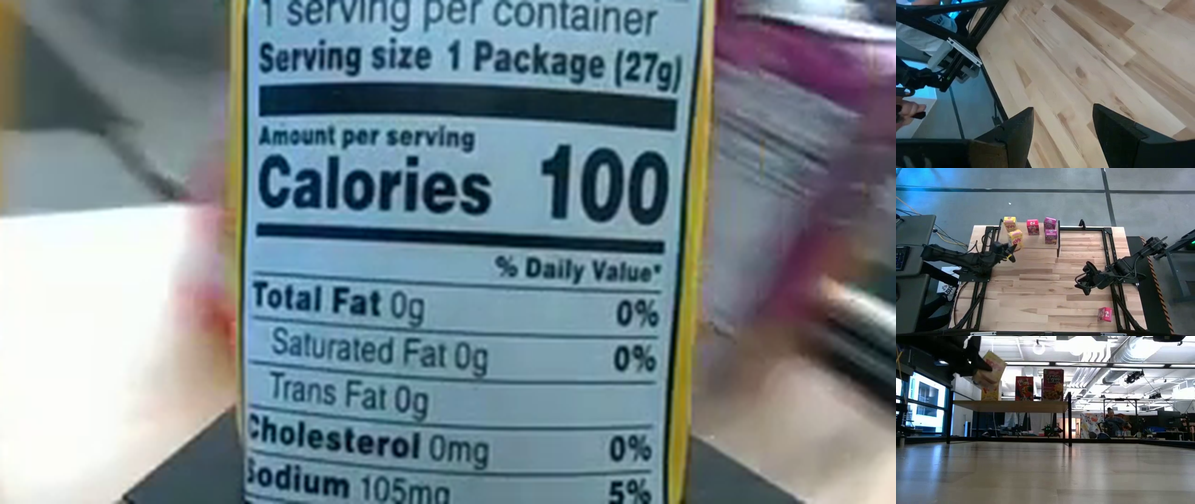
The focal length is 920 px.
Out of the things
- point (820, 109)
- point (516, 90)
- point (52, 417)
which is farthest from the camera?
point (820, 109)

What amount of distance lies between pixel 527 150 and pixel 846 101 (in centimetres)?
20.6

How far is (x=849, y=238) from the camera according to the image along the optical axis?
0.996ft

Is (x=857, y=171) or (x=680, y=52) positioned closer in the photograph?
(x=680, y=52)

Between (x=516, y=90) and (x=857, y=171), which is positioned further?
(x=857, y=171)

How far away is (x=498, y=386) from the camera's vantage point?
0.072 m

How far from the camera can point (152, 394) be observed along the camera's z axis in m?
0.240

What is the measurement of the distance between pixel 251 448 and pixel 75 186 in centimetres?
255.9

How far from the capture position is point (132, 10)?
358.9 centimetres

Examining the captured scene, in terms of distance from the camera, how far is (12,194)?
2277 mm

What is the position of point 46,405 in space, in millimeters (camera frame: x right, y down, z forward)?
(-101, 39, 223)

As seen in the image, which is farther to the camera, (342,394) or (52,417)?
(52,417)

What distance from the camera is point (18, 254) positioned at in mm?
277

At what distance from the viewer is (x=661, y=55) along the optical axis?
73 millimetres

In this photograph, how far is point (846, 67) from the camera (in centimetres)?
25.1

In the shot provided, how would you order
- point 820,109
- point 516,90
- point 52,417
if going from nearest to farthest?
1. point 516,90
2. point 52,417
3. point 820,109

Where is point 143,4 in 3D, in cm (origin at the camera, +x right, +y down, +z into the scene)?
(-120.6, -97.8, 355.9)

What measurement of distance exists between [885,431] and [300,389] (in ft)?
2.247

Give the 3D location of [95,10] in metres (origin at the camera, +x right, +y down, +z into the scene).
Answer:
(-1.451, -0.994, 3.676)

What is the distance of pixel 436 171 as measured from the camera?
0.071 metres

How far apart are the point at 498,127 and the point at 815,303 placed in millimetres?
270

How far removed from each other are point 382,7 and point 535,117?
14 millimetres
